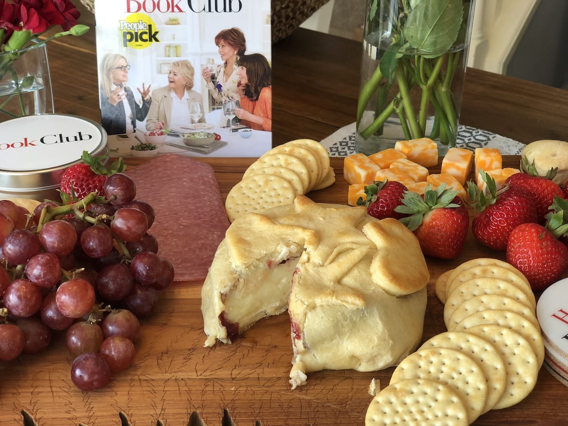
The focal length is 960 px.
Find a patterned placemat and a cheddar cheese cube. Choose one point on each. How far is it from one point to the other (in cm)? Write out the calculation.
Patterned placemat: at (464, 139), depth ≈ 75.5 cm
Cheddar cheese cube: at (419, 150), depth ≈ 66.8 cm
Offset across the image ≈ 5.0 cm
Depth offset = 75.5 - 66.8 = 8.7 cm
Straight-line distance = √(offset across the image² + depth offset²) = √(5.0² + 8.7²) = 10.0 cm
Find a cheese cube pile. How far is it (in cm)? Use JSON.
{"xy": [418, 171], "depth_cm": 64.3}
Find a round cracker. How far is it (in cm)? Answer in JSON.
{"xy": [483, 288], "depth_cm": 54.0}
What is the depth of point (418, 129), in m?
0.692
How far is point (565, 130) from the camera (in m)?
0.753
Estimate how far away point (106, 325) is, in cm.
52.3
